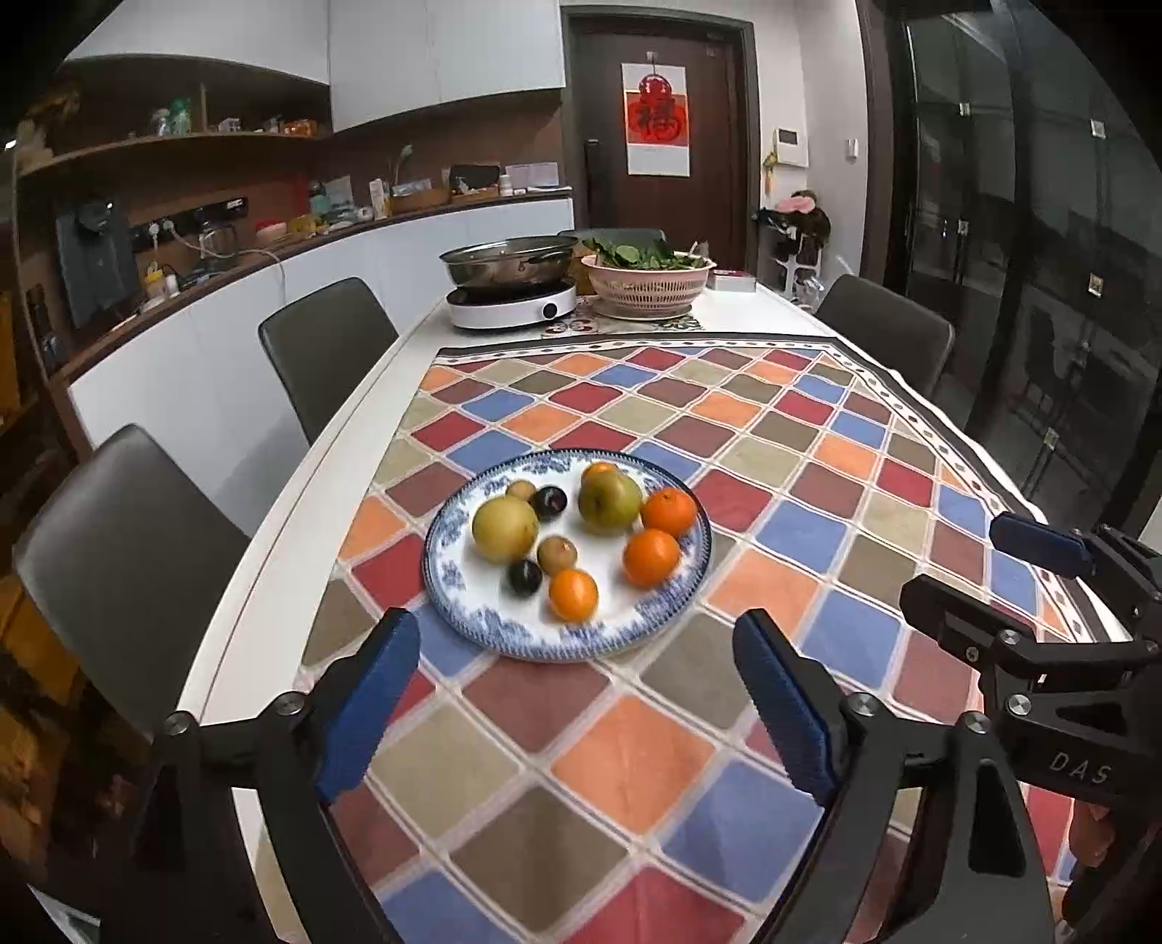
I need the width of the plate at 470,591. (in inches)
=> 8.4 inches
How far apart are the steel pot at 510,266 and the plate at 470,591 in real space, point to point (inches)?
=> 23.2 inches
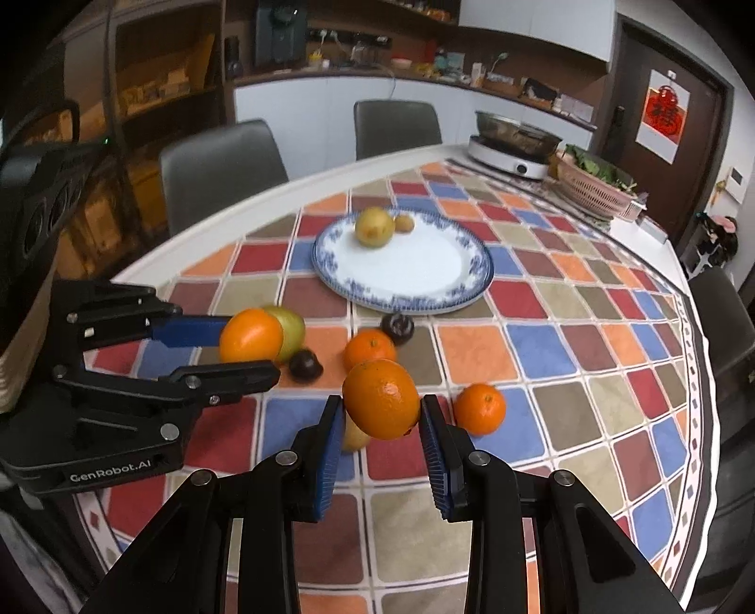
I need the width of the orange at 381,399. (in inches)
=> 1.2 inches
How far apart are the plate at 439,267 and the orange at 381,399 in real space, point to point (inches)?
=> 10.0 inches
